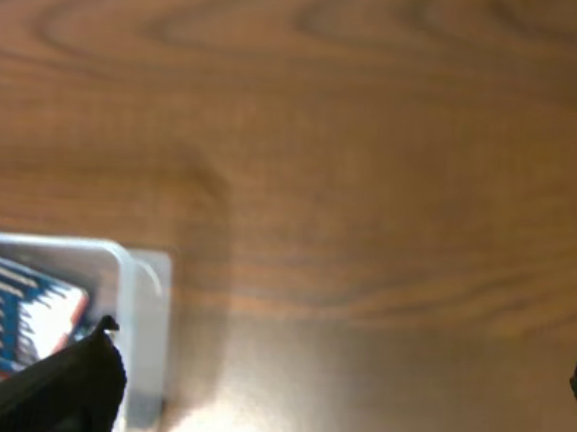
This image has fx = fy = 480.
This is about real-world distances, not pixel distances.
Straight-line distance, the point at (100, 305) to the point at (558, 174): forty centimetres.
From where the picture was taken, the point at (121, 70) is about forty-four centimetres away.
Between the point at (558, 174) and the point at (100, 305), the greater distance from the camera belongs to the point at (100, 305).
